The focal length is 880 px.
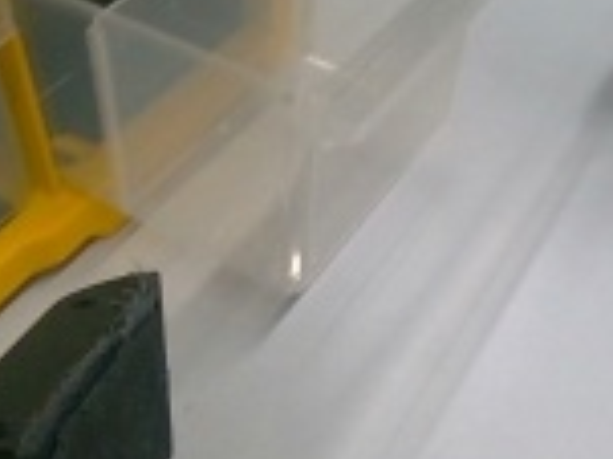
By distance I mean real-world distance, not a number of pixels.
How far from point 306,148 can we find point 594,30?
0.244m

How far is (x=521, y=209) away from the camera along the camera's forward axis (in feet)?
1.115

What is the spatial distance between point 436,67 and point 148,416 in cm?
23.8

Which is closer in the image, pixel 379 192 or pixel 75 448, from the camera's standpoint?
pixel 75 448

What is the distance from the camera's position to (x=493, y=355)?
11.46 inches

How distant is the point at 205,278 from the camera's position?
0.315 meters

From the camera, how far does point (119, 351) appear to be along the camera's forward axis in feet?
0.281

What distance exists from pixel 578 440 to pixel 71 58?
19.0cm

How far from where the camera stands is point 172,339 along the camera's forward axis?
11.66 inches

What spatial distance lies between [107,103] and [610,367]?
0.181 metres

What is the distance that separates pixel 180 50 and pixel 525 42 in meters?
0.234

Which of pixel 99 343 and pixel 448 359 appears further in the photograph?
pixel 448 359

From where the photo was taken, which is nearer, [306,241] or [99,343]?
[99,343]

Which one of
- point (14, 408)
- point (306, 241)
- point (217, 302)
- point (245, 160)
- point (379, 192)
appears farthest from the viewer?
point (379, 192)

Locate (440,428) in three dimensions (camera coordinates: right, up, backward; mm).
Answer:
(42, -63, -272)

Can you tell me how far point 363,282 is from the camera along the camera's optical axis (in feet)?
1.030

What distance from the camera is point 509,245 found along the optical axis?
1.073 ft

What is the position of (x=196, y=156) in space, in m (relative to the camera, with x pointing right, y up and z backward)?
(-0.031, 0.021, -0.261)

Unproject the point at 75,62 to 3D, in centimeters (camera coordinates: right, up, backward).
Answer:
(-6.5, 4.7, -25.8)

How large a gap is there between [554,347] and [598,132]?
121mm

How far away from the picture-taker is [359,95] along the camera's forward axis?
24.4 cm

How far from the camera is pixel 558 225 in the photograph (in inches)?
13.14

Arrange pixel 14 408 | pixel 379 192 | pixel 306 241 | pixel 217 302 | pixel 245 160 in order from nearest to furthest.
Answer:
pixel 14 408 → pixel 245 160 → pixel 306 241 → pixel 217 302 → pixel 379 192
